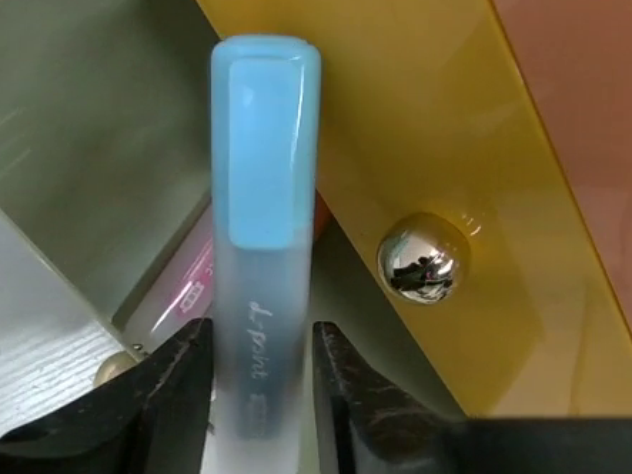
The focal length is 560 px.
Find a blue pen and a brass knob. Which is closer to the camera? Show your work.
Blue pen: at (266, 77), depth ≈ 11.2 cm
Brass knob: at (424, 253), depth ≈ 13.4 cm
Depths: 11.2 < 13.4
Closer to the camera: blue pen
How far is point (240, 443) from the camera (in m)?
0.150
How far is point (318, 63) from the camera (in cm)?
11.9
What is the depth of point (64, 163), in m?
0.178
